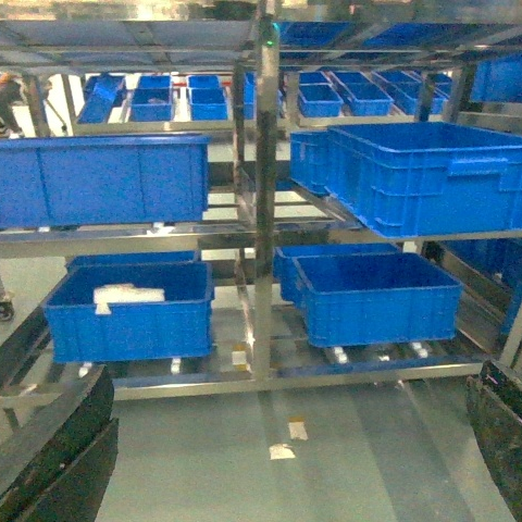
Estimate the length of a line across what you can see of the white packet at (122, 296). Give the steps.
Physical span: about 15.6 cm
Edge pixels: (94, 303), (155, 288)
Apparent span = sqrt((155 - 94)^2 + (303 - 288)^2) = 63 px
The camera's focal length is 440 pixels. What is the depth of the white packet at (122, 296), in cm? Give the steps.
Distance = focal length * physical span / apparent span = 440 * 15.6 / 63 = 109.0 cm
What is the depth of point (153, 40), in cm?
88.7
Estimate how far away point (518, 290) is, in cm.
111.9
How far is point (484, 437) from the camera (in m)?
0.106
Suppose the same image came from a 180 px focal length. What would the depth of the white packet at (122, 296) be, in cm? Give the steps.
Distance = focal length * physical span / apparent span = 180 * 15.6 / 63 = 44.6 cm
